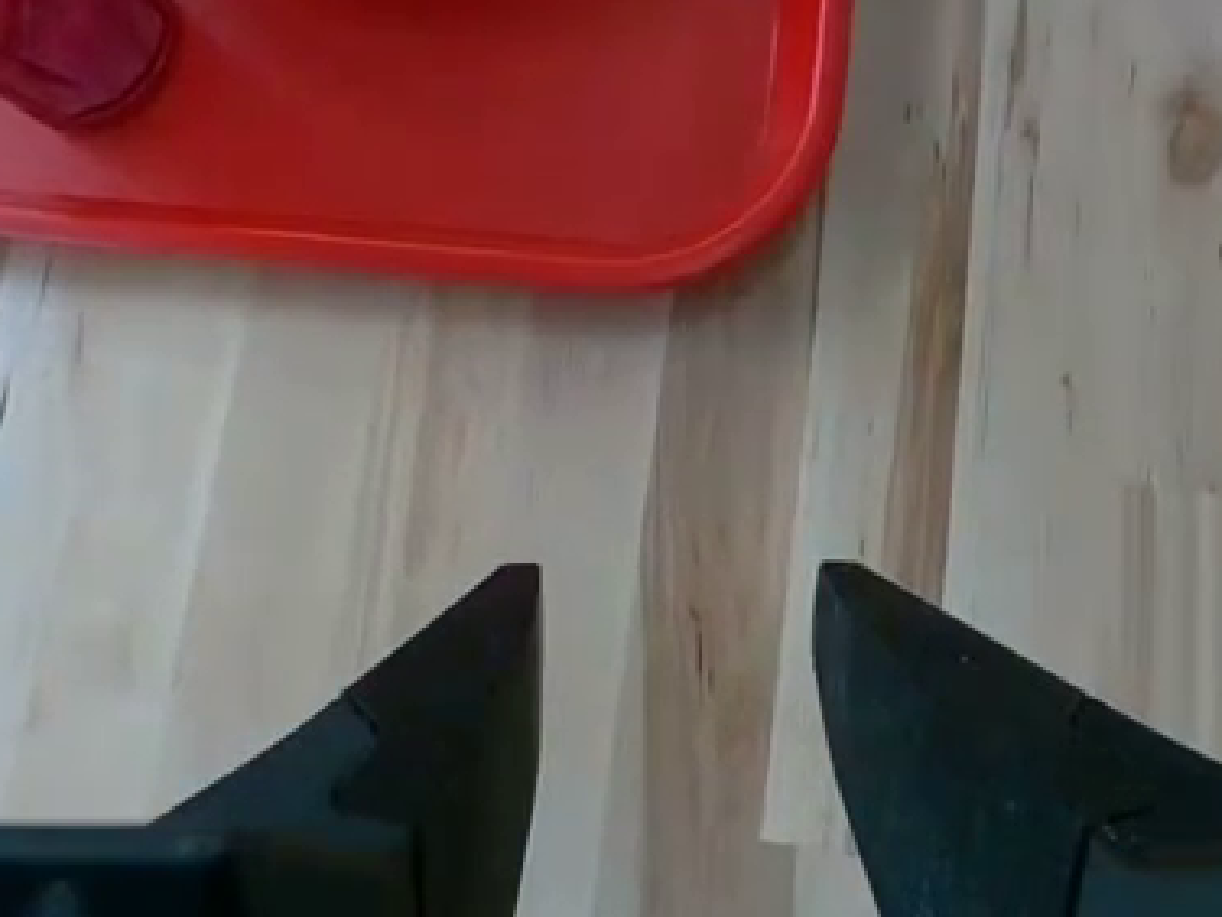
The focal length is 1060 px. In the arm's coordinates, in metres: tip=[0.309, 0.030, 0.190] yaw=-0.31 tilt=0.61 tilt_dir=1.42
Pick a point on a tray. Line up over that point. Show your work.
Tray: at (518, 102)
Spot straight below the gripper: (714, 670)
Offset right in the image ≈ -0.058 m
Offset up in the image ≈ 0.181 m
Image right, in the arm's axes = (cos(yaw), sin(yaw)) = (cos(-0.31), sin(-0.31)) = (0.952, -0.305)
Image up, in the arm's axes = (-sin(yaw), cos(yaw)) = (0.305, 0.952)
Move = offset right × image right + offset up × image up = -0.058 × (0.952, -0.305) + 0.181 × (0.305, 0.952) = (0.000, 0.190) m
Goal = tip + move = (0.309, 0.030) + (0.000, 0.190) = (0.309, 0.220) m
Length of the move = √(0.000² + 0.190²) = 0.190 m
Lined up before the move (within 0.02 m)? 0.190 ≥ 0.02, so no
